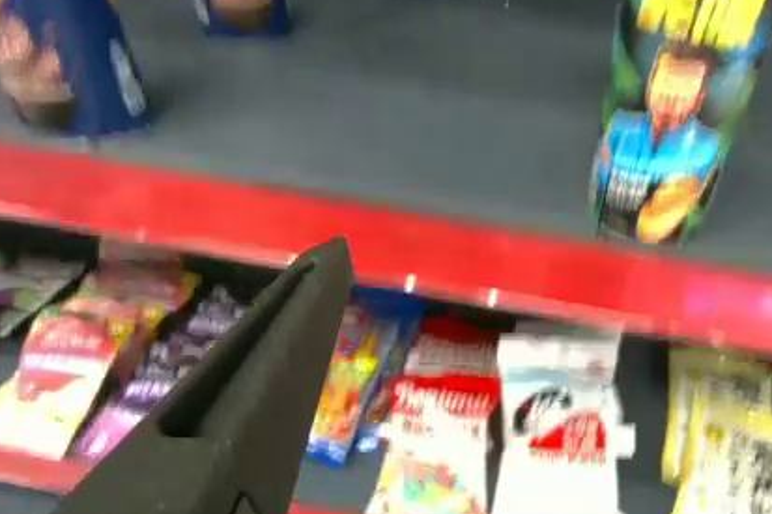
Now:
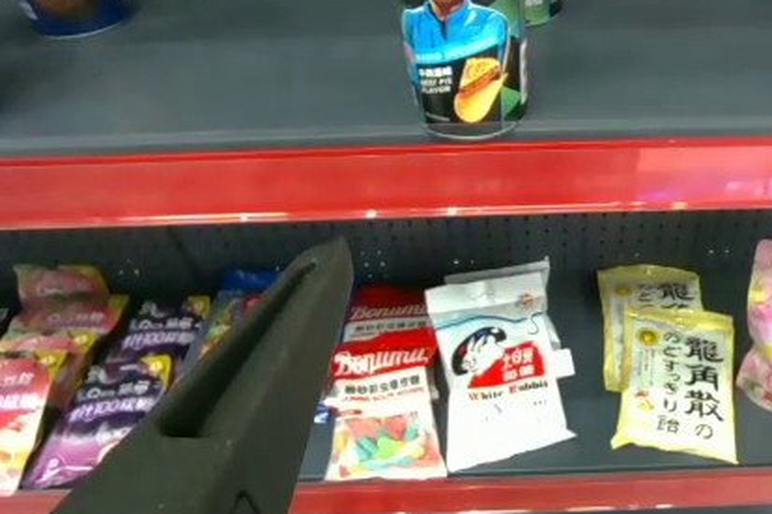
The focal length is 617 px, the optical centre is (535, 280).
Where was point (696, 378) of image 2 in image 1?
[758, 487]
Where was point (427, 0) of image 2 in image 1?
[649, 109]
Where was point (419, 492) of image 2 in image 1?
out of view
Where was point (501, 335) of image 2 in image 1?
[568, 400]
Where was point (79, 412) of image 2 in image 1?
[136, 388]
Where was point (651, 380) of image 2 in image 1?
[712, 480]
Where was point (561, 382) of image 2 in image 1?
[620, 462]
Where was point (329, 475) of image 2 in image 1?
[371, 510]
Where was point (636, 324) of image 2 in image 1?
[704, 415]
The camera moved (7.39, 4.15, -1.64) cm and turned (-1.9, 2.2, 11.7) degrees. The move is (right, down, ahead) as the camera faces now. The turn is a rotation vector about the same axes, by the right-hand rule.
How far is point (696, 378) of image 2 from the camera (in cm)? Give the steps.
Same point in image 1: (758, 487)
Lens distortion: small
Without the rotation = (758, 487) rotated by (1.9, -2.2, -11.7) degrees = (764, 416)
Parallax in x = 764 − 696 = 68 px
Pixels from centre = 764 − 535 = 229 px
Depth = (focal length × move right − pixels from centre × move ahead) / parallax = (617 × 7.39 − 229 × (-1.64)) / 68 = (4559.63 − (-375.56)) / 68 = 4935.19 / 68 = 72.6 cm
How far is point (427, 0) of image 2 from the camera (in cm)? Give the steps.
Same point in image 1: (649, 109)
Lens distortion: small
Without the rotation = (649, 109) rotated by (1.9, -2.2, -11.7) degrees = (587, 71)
Parallax in x = 587 − 427 = 160 px
Pixels from centre = 587 − 535 = 52 px
Depth = (focal length × move right − pixels from centre × move ahead) / parallax = (617 × 7.39 − 52 × (-1.64)) / 160 = (4559.63 − (-85.28)) / 160 = 4644.91 / 160 = 29.0 cm
